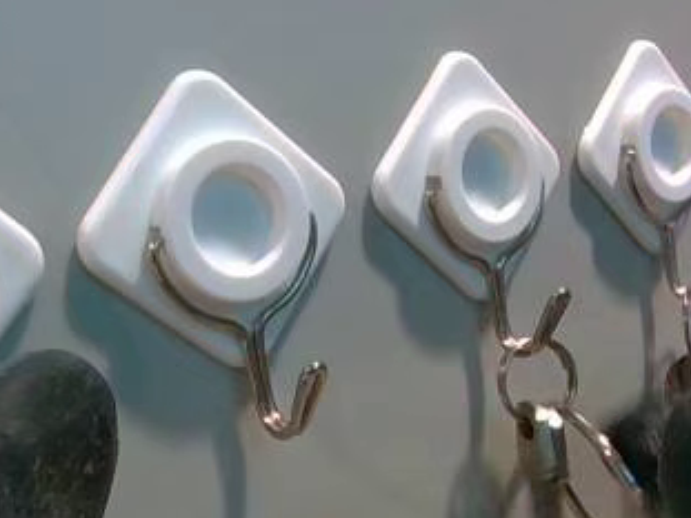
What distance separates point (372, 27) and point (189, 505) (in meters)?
0.098

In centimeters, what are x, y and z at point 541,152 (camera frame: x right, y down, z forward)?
(4.4, -2.4, 20.8)

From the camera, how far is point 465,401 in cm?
19.6

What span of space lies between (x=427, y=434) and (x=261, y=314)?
4.9cm

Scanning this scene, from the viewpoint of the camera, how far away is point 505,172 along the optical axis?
198 millimetres

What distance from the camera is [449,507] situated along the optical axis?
0.632ft

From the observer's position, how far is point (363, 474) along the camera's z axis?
0.179m

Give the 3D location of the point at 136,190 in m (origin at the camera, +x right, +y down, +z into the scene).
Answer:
(-0.034, -0.011, 0.149)

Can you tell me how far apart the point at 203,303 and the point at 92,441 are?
2.61 inches

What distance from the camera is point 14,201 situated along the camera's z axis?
0.464ft

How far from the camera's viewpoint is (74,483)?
87mm

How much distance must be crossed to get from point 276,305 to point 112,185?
1.44 inches

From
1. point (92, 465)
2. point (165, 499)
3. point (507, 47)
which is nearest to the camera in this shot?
point (92, 465)

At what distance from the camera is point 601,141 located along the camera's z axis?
21.9cm

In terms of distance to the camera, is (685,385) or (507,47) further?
(685,385)

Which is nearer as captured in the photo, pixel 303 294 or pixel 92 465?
pixel 92 465

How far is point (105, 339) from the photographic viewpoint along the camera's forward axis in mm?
150

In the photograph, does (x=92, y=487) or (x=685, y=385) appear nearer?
(x=92, y=487)

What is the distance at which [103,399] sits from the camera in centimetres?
9.6

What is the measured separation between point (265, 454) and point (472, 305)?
0.194 feet

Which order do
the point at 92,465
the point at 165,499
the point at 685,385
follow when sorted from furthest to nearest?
1. the point at 685,385
2. the point at 165,499
3. the point at 92,465

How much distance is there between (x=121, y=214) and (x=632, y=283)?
0.441 ft

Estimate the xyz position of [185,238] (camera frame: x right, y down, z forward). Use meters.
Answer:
(-0.027, -0.003, 0.151)
